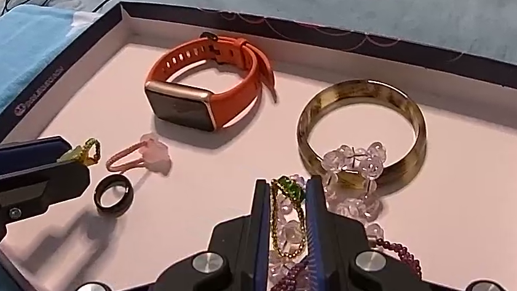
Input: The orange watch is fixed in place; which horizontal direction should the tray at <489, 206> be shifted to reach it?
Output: left
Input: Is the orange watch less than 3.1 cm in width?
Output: nope
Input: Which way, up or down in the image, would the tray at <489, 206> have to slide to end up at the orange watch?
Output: up
